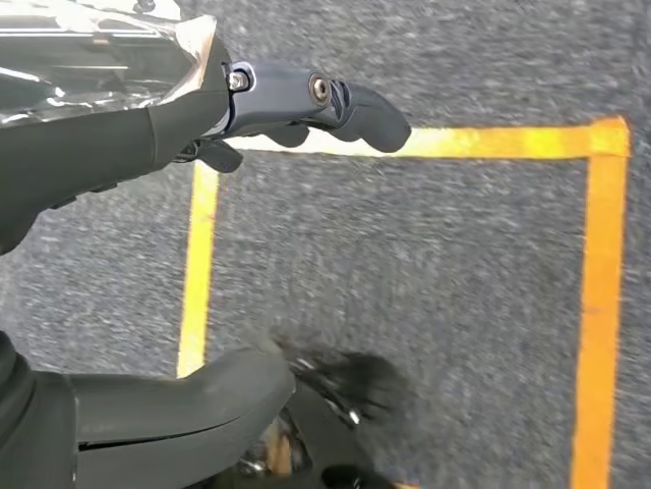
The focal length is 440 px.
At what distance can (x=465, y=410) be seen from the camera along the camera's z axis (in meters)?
0.495

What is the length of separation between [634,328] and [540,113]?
24.3cm

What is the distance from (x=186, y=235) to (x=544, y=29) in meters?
0.456

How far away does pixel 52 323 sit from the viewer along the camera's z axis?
0.555m

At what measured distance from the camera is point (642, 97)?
0.465 metres

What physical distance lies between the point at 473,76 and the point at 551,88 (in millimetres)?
80

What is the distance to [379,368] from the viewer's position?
50.6 centimetres

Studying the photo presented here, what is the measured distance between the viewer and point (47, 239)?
55.3 centimetres

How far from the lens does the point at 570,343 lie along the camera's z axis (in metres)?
0.479

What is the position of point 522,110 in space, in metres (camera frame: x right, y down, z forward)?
(0.208, -0.142, 0.480)

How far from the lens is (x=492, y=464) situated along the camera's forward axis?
1.618 feet

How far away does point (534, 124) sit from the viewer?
0.478 metres

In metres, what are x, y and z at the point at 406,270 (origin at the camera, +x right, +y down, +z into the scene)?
(0.089, 0.029, 0.500)

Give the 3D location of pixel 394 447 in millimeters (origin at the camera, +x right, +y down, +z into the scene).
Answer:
(78, 232, 507)

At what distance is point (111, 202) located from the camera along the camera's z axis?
0.538 meters

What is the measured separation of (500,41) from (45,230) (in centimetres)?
59.4

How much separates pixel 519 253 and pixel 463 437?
21.2 centimetres

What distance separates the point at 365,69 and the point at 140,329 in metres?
0.413
